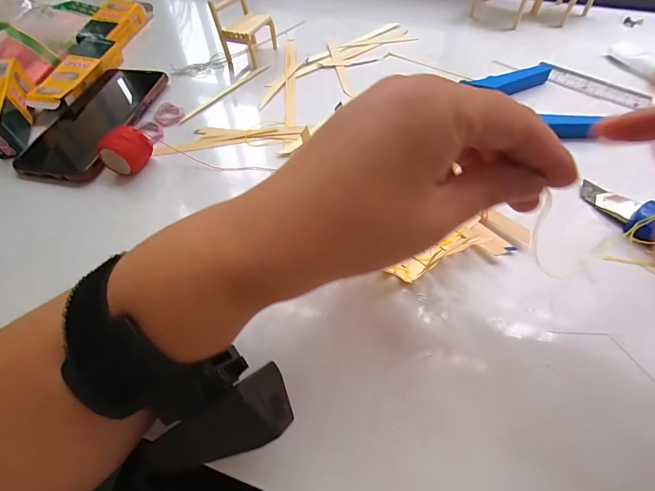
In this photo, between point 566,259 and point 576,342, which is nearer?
point 576,342

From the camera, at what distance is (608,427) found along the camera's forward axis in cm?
19.5

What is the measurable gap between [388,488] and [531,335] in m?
0.129

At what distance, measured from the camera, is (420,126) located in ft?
0.379

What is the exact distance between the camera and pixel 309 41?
437 mm

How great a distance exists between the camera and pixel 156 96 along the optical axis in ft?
1.201

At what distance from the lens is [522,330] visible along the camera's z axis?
0.742 feet

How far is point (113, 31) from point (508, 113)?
0.484 meters

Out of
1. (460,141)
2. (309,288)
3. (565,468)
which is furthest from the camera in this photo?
(565,468)

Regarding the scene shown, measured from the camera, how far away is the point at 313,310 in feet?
0.755

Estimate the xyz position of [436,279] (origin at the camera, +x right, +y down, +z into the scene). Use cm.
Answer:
(7.7, 2.4, 24.6)

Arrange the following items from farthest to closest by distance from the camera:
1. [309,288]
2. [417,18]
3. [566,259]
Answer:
[417,18] > [566,259] > [309,288]

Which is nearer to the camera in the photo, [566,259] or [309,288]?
[309,288]

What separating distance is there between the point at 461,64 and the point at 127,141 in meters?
0.355

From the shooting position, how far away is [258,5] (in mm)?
507

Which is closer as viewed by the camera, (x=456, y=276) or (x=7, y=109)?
(x=456, y=276)

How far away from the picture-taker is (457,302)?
9.38 inches

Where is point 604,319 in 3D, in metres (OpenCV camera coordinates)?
(0.181, 0.049, 0.230)

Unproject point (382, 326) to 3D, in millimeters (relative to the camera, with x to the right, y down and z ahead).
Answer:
(36, 53, 225)

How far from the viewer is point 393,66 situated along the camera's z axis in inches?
15.70

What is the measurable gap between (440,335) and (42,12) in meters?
0.551

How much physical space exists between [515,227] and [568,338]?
0.278 ft

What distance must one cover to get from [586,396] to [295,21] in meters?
0.518
